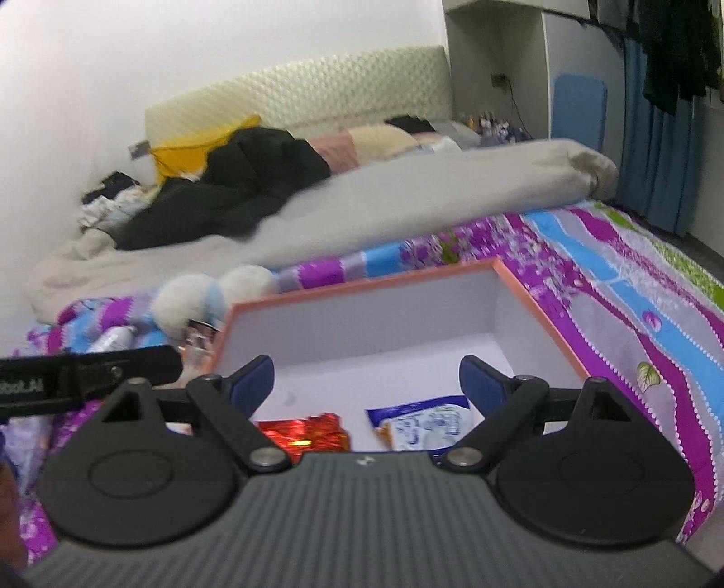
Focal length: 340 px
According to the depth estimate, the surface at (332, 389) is 40.9 cm from the camera.
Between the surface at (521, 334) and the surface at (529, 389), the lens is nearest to the surface at (529, 389).
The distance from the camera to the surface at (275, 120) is 166.7 cm.
